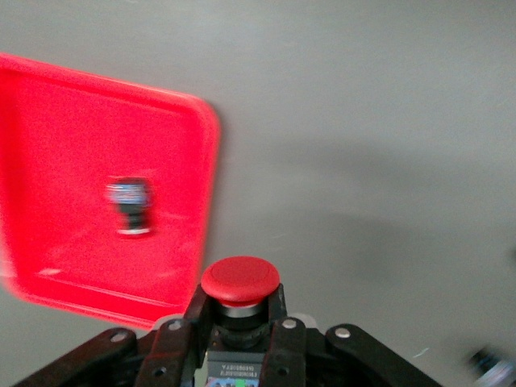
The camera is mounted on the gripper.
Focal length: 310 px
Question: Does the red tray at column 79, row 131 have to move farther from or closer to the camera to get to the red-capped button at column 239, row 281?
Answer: closer

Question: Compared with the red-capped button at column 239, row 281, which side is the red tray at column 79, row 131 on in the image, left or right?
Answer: left

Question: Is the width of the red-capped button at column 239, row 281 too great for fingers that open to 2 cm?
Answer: Yep.

